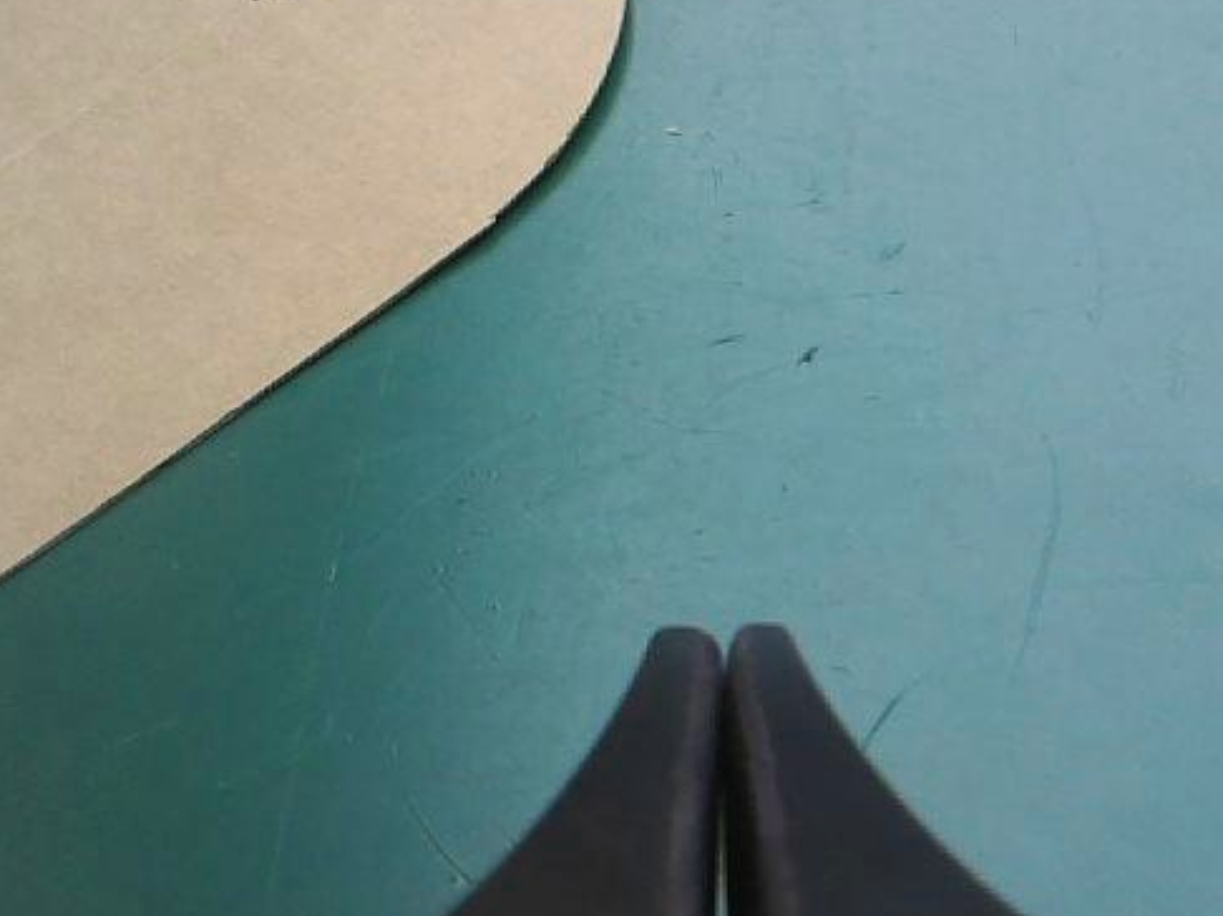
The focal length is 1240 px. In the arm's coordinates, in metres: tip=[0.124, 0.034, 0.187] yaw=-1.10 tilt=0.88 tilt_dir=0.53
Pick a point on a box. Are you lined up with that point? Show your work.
Box: at (202, 174)
Where the gripper would land, going straight down: (738, 883)
Offset right in the image ≈ -0.129 m
Offset up in the image ≈ 0.157 m
Image right, in the arm's axes = (cos(yaw), sin(yaw)) = (cos(-1.10), sin(-1.10)) = (0.454, -0.891)
Image up, in the arm's axes = (-sin(yaw), cos(yaw)) = (0.891, 0.454)
Move = offset right × image right + offset up × image up = -0.129 × (0.454, -0.891) + 0.157 × (0.891, 0.454) = (0.081, 0.186) m
Target = tip + move = (0.124, 0.034) + (0.081, 0.186) = (0.205, 0.220) m
Distance to move = √(0.081² + 0.186²) = 0.203 m
Lined up (within 0.02 m)? 0.203 ≥ 0.02, so no
